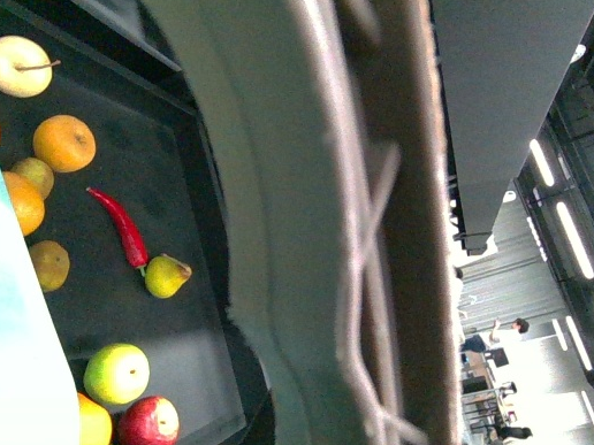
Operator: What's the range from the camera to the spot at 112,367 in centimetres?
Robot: 56.4 cm
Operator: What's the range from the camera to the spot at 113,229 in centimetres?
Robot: 71.3 cm
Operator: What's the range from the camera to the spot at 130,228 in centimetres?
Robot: 72.5 cm
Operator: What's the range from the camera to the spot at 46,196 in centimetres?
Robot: 58.9 cm
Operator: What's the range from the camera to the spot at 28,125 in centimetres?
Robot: 62.7 cm
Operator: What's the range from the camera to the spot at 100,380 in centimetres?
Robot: 55.7 cm
